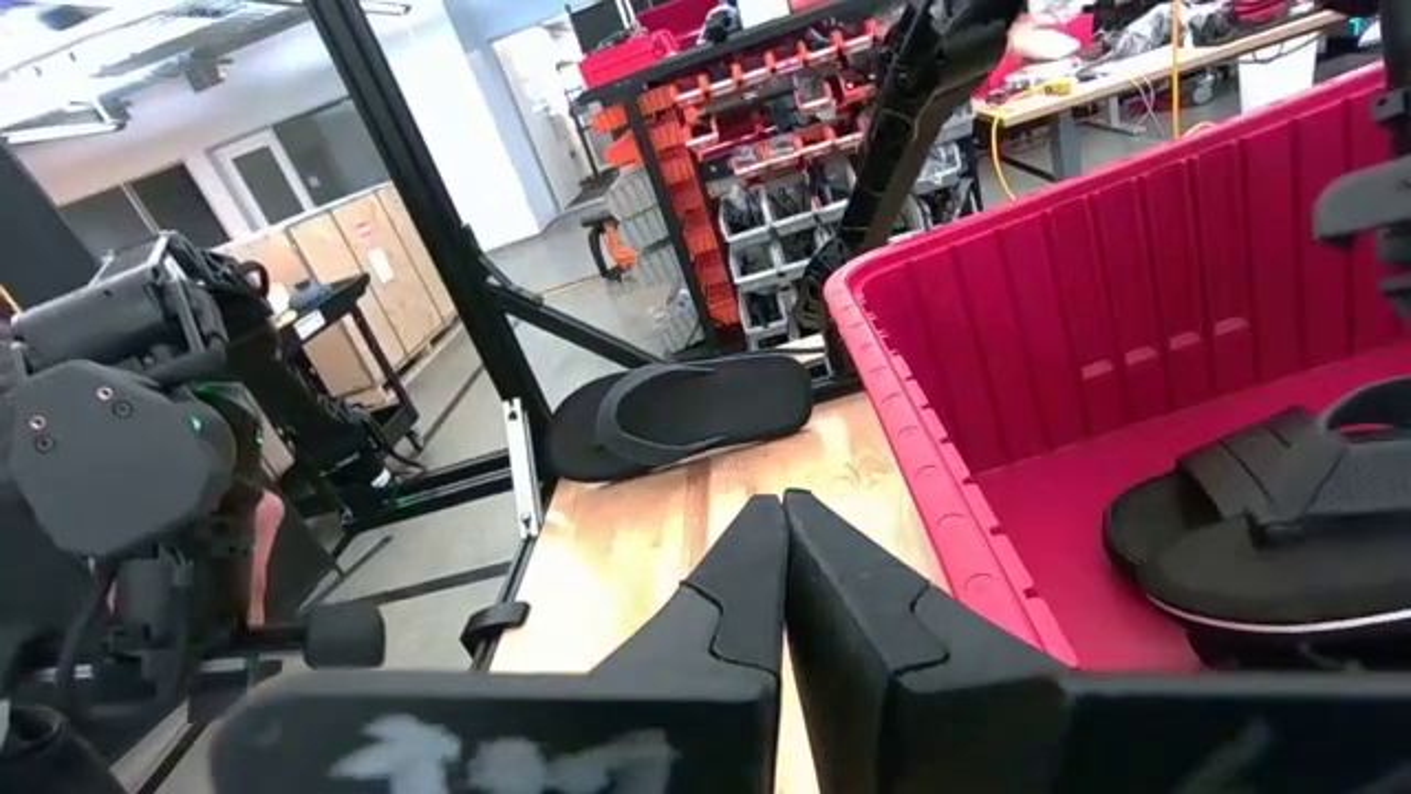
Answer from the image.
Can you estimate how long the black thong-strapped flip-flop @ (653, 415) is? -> 28.3 centimetres
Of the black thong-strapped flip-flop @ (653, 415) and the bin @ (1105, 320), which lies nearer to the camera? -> the bin
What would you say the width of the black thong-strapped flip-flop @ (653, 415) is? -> 9.6 centimetres
